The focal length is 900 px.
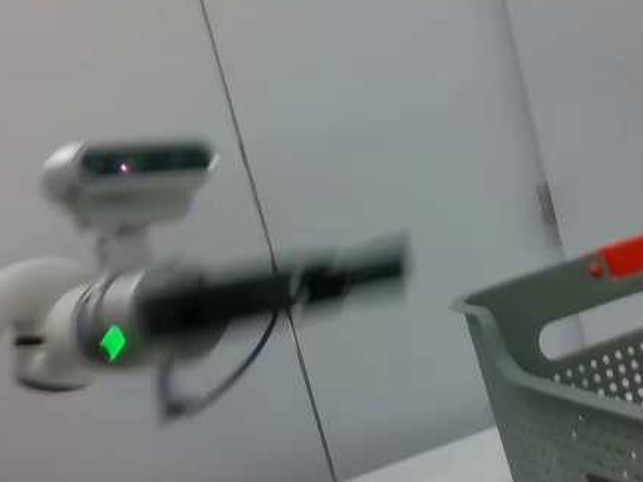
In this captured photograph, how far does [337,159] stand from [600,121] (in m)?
0.260

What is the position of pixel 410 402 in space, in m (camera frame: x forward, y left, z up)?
(0.953, -0.094, -0.172)

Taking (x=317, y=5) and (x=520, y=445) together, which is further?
(x=317, y=5)

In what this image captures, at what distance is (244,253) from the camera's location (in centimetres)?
91.9

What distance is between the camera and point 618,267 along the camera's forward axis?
0.630 m

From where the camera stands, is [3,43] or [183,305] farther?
[3,43]

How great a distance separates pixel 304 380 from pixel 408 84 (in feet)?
1.065

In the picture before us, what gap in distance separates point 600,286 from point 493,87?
371 millimetres

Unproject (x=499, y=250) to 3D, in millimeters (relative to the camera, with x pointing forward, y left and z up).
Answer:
(955, -189, -10)

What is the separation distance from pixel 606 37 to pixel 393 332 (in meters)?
0.357

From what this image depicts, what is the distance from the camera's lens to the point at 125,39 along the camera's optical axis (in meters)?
0.889

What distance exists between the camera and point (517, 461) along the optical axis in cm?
54.7

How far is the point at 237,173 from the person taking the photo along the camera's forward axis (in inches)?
35.94

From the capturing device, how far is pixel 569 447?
0.471 meters

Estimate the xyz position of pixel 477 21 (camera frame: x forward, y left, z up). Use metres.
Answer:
(0.936, -0.160, 0.226)

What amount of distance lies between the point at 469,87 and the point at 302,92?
0.571 feet

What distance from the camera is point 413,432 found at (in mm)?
955

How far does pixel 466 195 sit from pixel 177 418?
376 mm

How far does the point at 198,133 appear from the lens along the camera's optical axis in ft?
2.970

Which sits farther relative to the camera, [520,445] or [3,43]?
[3,43]

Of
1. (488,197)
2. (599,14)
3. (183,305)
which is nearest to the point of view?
(183,305)

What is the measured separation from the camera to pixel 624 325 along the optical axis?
0.920 meters

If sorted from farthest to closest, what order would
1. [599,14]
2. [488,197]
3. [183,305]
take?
[488,197], [599,14], [183,305]
